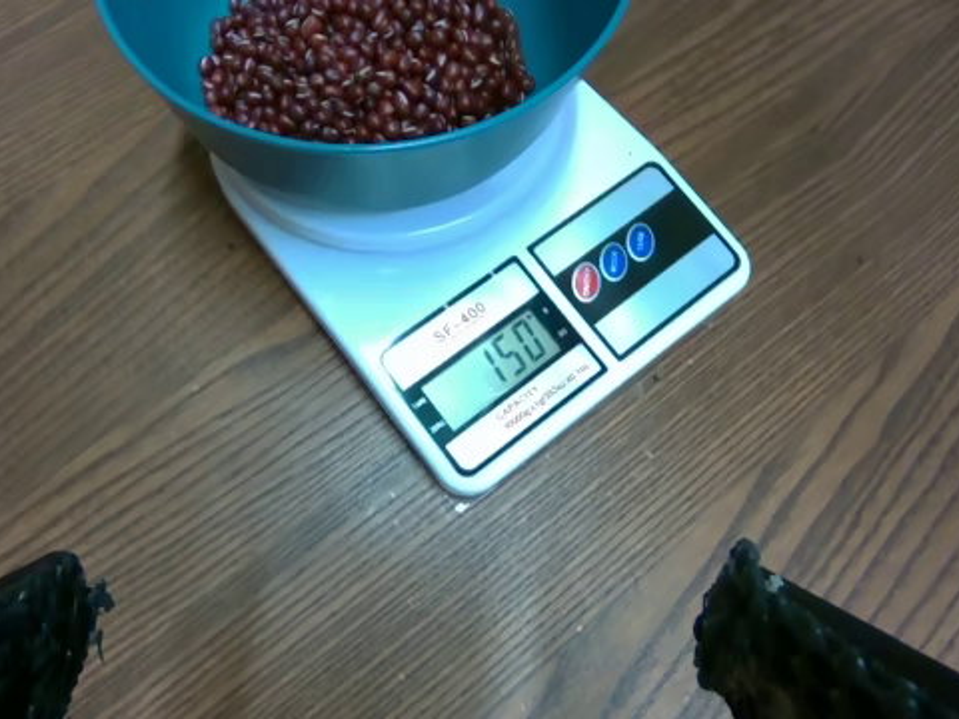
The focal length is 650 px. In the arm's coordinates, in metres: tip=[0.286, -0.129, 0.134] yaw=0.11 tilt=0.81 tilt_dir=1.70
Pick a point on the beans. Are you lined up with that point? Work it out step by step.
Beans: at (366, 58)
Going straight down, the gripper lands at: (413, 598)
Gap right in the image ≈ -0.018 m
Gap up in the image ≈ 0.181 m
Image right, in the arm's axes = (cos(yaw), sin(yaw)) = (cos(0.11), sin(0.11)) = (0.994, 0.110)
Image up, in the arm's axes = (-sin(yaw), cos(yaw)) = (-0.110, 0.994)
Move = gap right × image right + gap up × image up = -0.018 × (0.994, 0.110) + 0.181 × (-0.110, 0.994) = (-0.038, 0.178) m
Target = tip + move = (0.286, -0.129) + (-0.038, 0.178) = (0.248, 0.049) m
Distance to move = √((-0.038)² + 0.178²) = 0.182 m
Lined up (within 0.02 m)? 0.182 ≥ 0.02, so no
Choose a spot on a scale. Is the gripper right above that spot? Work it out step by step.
Scale: at (646, 300)
Going straight down, the gripper lands at: (413, 598)
Gap right in the image ≈ 0.088 m
Gap up in the image ≈ 0.108 m
Image right, in the arm's axes = (cos(yaw), sin(yaw)) = (cos(0.11), sin(0.11)) = (0.994, 0.110)
Image up, in the arm's axes = (-sin(yaw), cos(yaw)) = (-0.110, 0.994)
Move = gap right × image right + gap up × image up = 0.088 × (0.994, 0.110) + 0.108 × (-0.110, 0.994) = (0.076, 0.117) m
Target = tip + move = (0.286, -0.129) + (0.076, 0.117) = (0.362, -0.012) m
Distance to move = √(0.076² + 0.117²) = 0.140 m
Lined up (within 0.02 m)? 0.140 ≥ 0.02, so no
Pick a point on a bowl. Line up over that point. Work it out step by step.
Bowl: at (366, 180)
Going straight down, the gripper lands at: (413, 598)
Gap right in the image ≈ -0.015 m
Gap up in the image ≈ 0.114 m
Image right, in the arm's axes = (cos(yaw), sin(yaw)) = (cos(0.11), sin(0.11)) = (0.994, 0.110)
Image up, in the arm's axes = (-sin(yaw), cos(yaw)) = (-0.110, 0.994)
Move = gap right × image right + gap up × image up = -0.015 × (0.994, 0.110) + 0.114 × (-0.110, 0.994) = (-0.027, 0.112) m
Target = tip + move = (0.286, -0.129) + (-0.027, 0.112) = (0.259, -0.017) m
Distance to move = √((-0.027)² + 0.112²) = 0.115 m
Lined up to begin with (within 0.02 m)? 0.115 ≥ 0.02, so no
